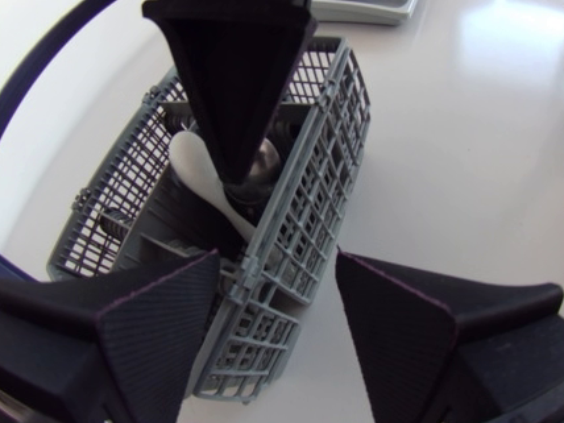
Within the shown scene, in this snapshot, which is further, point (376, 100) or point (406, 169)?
point (376, 100)

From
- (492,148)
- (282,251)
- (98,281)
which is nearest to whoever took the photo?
(98,281)

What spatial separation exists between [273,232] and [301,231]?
0.03 metres

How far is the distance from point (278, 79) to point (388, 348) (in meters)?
0.09

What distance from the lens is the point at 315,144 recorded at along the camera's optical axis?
0.15 m

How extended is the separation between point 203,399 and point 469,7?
0.60 m

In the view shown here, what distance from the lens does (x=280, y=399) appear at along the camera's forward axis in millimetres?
190

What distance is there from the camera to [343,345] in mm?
196

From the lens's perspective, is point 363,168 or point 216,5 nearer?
point 216,5

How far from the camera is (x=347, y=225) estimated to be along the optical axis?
0.24 m

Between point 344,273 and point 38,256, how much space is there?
50.0 cm

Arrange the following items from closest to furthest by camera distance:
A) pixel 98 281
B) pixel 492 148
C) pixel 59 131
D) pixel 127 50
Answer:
pixel 98 281 < pixel 492 148 < pixel 59 131 < pixel 127 50

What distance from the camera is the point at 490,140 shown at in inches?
8.79

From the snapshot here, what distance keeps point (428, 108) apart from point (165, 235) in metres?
0.26

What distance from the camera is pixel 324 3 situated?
343 mm

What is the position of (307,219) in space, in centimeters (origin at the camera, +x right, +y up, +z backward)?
(1.4, -0.5, -16.7)

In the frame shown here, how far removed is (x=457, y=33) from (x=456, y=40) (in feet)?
0.06

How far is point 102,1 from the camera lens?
0.09 m

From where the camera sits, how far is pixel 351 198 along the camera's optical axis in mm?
248

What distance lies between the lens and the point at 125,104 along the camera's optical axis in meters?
0.48

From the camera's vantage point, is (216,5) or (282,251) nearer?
(216,5)

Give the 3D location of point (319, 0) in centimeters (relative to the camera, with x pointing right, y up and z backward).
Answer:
(5.5, 29.5, -34.4)

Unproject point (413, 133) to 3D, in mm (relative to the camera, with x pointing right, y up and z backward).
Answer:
(124, 71, -255)
